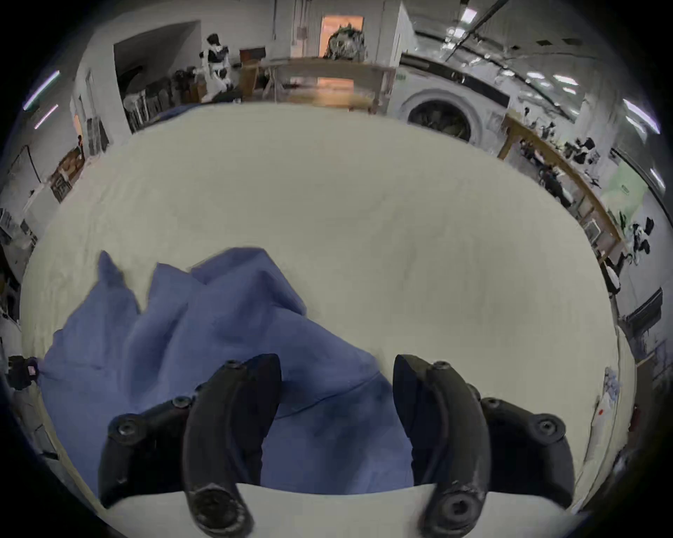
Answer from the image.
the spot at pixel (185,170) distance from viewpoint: 9.6 in
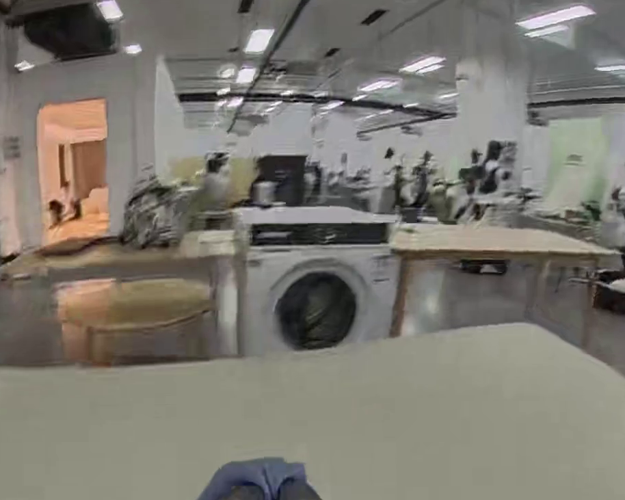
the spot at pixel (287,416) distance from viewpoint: 28.2 in
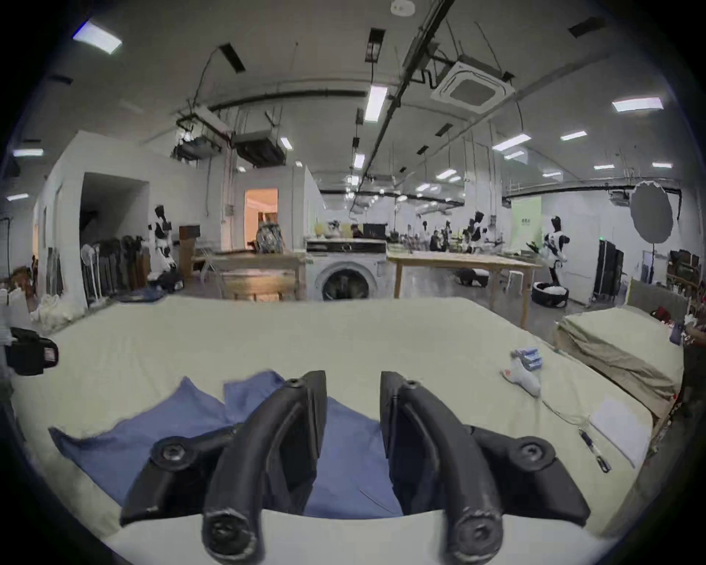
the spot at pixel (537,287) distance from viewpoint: 107.8 in
